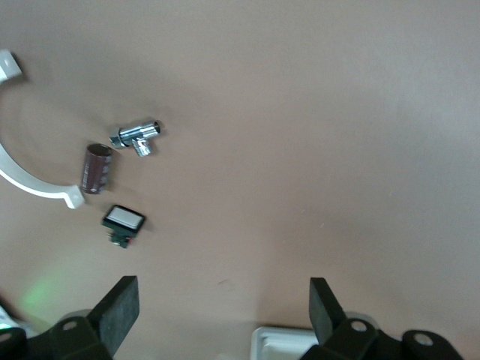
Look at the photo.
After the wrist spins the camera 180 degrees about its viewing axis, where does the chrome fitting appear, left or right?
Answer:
right
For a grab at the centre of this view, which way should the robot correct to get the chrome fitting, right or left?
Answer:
left
